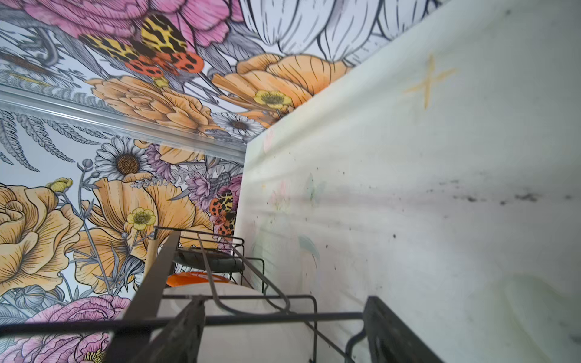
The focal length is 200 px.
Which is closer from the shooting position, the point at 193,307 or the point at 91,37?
the point at 193,307

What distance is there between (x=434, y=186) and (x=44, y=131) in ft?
2.52

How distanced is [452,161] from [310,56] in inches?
6.85

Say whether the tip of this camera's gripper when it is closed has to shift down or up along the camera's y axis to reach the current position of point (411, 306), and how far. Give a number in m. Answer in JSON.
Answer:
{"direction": "down", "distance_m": 0.019}

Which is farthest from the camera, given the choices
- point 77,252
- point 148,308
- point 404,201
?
point 77,252

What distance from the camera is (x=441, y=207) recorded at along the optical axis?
12.5cm

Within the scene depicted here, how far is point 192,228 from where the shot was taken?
2.051 ft

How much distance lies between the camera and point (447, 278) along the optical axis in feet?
0.38

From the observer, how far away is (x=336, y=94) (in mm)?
240

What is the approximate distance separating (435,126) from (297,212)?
0.18m

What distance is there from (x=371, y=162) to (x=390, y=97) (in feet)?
0.17

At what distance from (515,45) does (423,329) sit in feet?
0.51

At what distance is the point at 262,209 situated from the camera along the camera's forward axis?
41.2 centimetres

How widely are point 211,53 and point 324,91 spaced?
14.4 cm

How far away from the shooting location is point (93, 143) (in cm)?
52.4

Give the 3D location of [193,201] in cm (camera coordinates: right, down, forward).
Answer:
(-28.1, 2.8, 62.7)

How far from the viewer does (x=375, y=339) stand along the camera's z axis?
0.266 ft

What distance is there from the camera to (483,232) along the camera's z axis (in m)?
0.11

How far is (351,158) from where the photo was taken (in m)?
0.20

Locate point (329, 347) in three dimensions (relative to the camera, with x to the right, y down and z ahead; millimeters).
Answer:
(43, 138, 193)

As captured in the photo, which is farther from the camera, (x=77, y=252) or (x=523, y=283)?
(x=77, y=252)

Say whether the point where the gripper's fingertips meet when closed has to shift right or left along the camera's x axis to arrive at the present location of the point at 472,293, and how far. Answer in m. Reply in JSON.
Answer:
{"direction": "right", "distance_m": 0.100}

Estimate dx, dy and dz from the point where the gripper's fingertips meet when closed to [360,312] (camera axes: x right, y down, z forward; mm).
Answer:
(62, 41, 71)

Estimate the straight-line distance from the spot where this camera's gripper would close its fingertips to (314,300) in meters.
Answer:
0.14

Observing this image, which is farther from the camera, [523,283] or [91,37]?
[91,37]

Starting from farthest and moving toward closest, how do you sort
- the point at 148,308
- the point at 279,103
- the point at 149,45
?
the point at 279,103, the point at 149,45, the point at 148,308

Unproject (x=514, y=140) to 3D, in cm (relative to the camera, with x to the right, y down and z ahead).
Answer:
(11.4, -2.4, 10.0)
